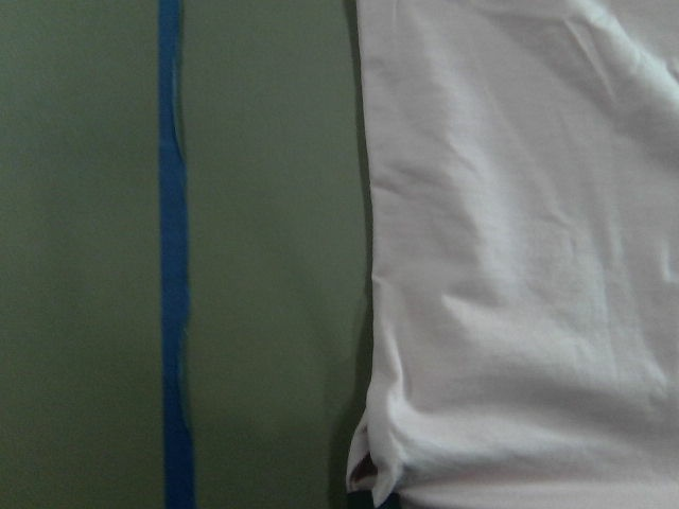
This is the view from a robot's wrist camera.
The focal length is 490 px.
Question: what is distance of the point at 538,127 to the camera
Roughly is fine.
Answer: The point at 538,127 sits about 19 centimeters away.

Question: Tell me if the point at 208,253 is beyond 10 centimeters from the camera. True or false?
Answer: true

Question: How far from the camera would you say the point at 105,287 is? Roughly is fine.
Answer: I'd estimate 17 centimeters.

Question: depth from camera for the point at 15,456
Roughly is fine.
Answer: About 16 centimeters from the camera.

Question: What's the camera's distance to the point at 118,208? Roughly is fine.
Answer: Looks like 18 centimeters.

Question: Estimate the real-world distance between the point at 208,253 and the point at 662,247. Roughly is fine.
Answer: ~17 centimeters

